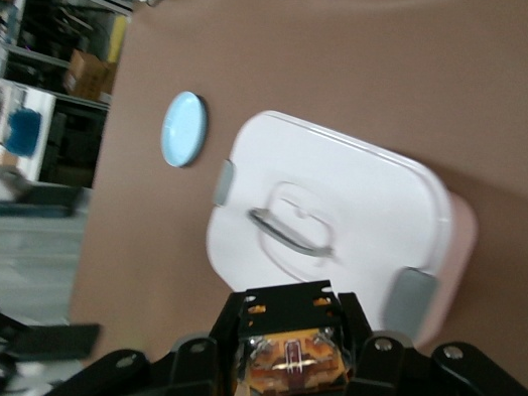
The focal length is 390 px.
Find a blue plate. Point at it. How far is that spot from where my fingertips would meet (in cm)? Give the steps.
Where the fingertips would meet: pixel (294, 311), depth ≈ 16.4 cm
Blue plate: pixel (186, 118), depth ≈ 95.7 cm
Ahead = object depth − fingertip depth = 95.7 − 16.4 = 79.3 cm
Right of the fingertips ≈ -31.6 cm
Down from the fingertips ≈ -18.6 cm
Straight-line distance = √(ahead² + right² + down²) = √(79.3² + (-31.6)² + (-18.6)²) = 87.4 cm
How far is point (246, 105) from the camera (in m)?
0.815
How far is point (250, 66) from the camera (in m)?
0.826
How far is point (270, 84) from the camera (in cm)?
77.1
